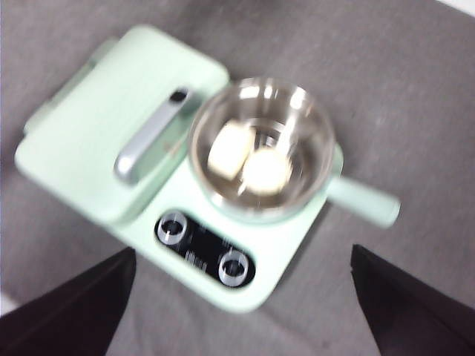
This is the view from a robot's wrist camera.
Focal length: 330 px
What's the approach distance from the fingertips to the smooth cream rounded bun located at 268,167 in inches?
About 9.3 inches along the axis.
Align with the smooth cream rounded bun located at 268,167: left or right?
It's right for the smooth cream rounded bun located at 268,167.
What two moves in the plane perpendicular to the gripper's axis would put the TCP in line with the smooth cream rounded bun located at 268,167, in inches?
The alignment correction needed for the smooth cream rounded bun located at 268,167 in the gripper's own frame is 1.0 inches right and 1.9 inches down.
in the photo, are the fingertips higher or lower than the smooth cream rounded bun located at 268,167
In the photo, the fingertips appear lower than the smooth cream rounded bun located at 268,167.
